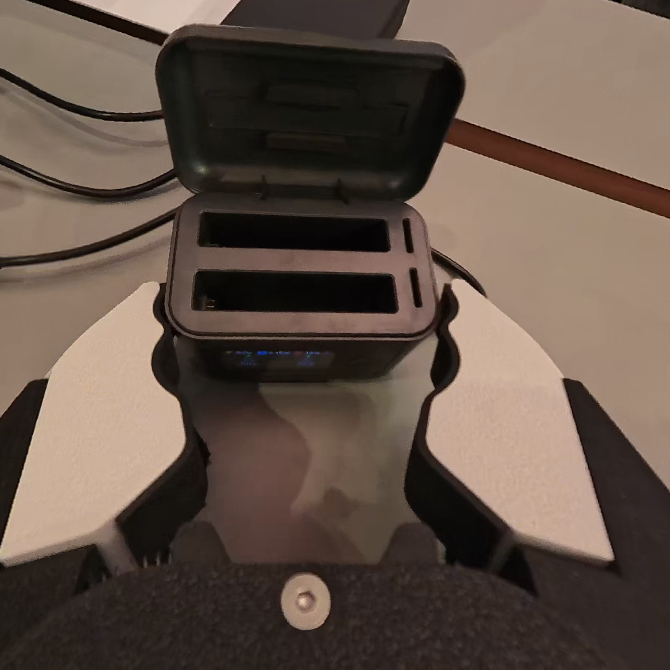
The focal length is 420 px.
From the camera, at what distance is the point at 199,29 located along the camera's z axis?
90 mm

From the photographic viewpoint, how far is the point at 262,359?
0.127 metres

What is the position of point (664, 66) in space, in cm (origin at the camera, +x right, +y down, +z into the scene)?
(20.1, -16.7, 26.3)

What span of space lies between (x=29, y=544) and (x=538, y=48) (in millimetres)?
324

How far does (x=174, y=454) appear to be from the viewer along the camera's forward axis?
7.1 centimetres

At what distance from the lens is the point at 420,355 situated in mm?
169

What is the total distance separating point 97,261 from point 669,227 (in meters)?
0.264

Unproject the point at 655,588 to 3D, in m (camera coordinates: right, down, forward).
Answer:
(0.041, 0.032, 0.060)

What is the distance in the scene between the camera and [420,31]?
239 mm

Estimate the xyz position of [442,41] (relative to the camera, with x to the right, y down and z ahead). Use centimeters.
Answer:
(6.1, -17.3, 23.9)

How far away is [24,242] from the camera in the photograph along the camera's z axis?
15.5 centimetres

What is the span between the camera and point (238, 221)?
0.123 m

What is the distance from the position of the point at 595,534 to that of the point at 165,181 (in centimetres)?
17.7

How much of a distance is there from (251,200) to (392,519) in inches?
4.46

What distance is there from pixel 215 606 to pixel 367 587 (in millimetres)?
18

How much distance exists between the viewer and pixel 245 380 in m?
0.148

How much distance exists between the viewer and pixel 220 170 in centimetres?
12.2
